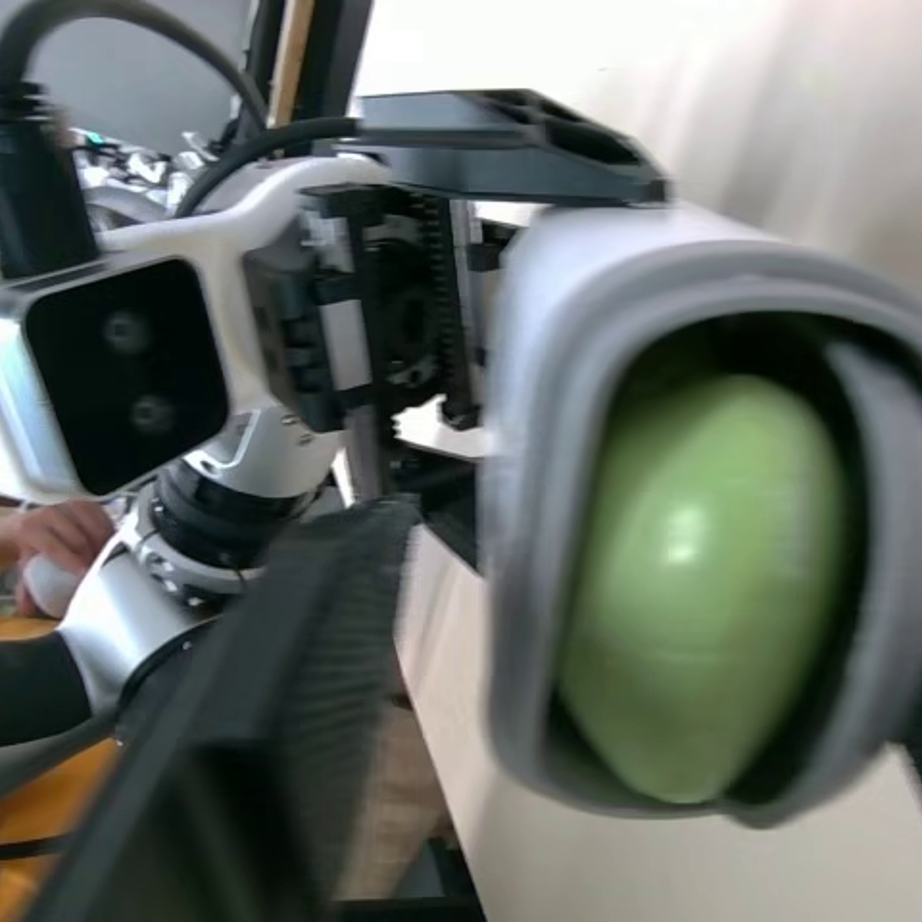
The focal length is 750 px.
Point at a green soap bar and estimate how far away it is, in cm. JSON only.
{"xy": [713, 542], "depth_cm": 6.3}
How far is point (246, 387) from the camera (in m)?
0.172
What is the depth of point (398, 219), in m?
0.163
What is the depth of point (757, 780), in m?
0.073
